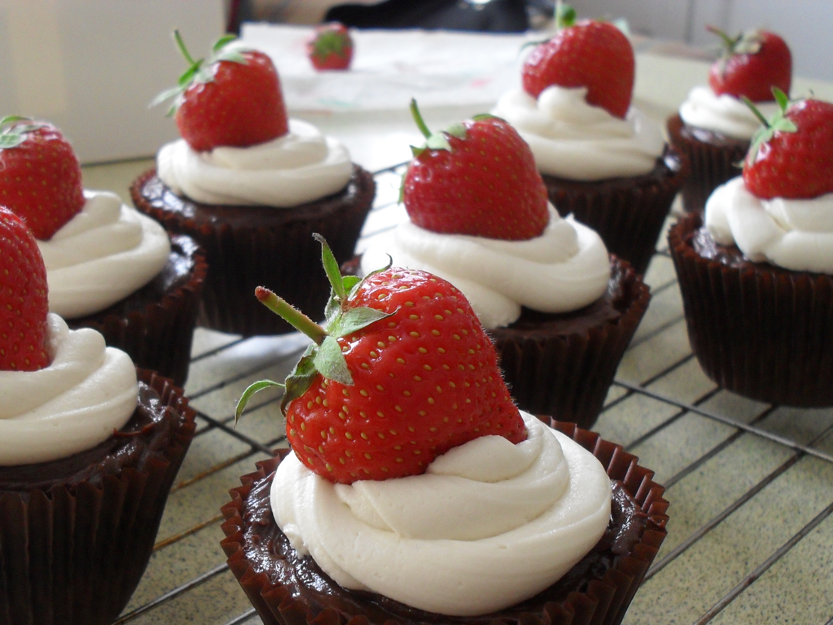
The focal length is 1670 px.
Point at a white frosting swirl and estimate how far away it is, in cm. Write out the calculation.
Position in the image: (454, 522)
Endpoints: (287, 536), (609, 508)
Size in pixels = √((609 - 287)² + (536 - 508)²) = 323 px
Real size ≈ 5.1 cm
Depth = focal length × real size / size in pixels = 1670 × 5.1 / 323 = 26.4 cm
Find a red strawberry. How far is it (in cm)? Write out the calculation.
Position in the image: (389, 377)
Endpoints: (245, 391), (498, 370)
Size in pixels = √((498 - 245)² + (391 - 370)²) = 254 px
Real size ≈ 3.9 cm
Depth = focal length × real size / size in pixels = 1670 × 3.9 / 254 = 25.6 cm
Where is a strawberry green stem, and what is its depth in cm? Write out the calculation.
Position in the image: (291, 316)
Endpoints: (257, 290), (324, 339)
Size in pixels = √((324 - 257)² + (339 - 290)²) = 83 px
Real size ≈ 1.3 cm
Depth = focal length × real size / size in pixels = 1670 × 1.3 / 83 = 26.2 cm
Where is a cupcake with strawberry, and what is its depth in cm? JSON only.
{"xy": [434, 538], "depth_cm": 26.1}
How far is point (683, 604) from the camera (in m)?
0.33
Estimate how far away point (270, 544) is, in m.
0.28
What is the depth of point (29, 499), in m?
0.29
